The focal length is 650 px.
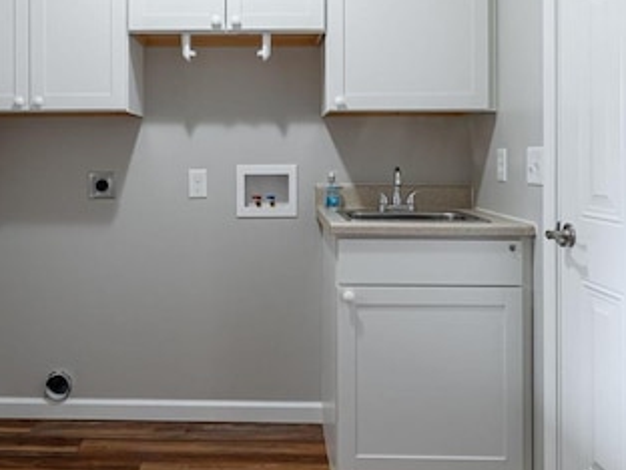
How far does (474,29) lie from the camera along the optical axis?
248 cm

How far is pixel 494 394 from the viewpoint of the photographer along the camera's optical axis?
2.26 m

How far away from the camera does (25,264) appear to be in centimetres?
284

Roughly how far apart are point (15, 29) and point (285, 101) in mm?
1159

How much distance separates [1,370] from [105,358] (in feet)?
1.56

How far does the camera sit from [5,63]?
94.7 inches

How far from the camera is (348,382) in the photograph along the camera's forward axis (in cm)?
224

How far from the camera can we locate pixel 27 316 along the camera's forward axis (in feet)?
9.39

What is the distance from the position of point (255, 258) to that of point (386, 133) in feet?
2.62

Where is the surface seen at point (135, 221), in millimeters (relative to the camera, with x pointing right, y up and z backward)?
(-796, 60, -2851)

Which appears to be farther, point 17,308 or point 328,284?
point 17,308

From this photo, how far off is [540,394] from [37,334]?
6.77 ft

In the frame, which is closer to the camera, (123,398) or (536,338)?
(536,338)

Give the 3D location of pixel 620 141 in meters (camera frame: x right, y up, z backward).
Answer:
(0.76, 0.24, -1.66)

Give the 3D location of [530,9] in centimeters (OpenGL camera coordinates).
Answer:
(72, 76, -216)

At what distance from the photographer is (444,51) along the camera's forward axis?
2483 millimetres

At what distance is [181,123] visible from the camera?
2806mm

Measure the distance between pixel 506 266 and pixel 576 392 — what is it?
0.44 meters

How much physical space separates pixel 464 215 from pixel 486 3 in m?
0.85

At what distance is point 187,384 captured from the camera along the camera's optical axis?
9.69 feet

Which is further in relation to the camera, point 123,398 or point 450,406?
point 123,398
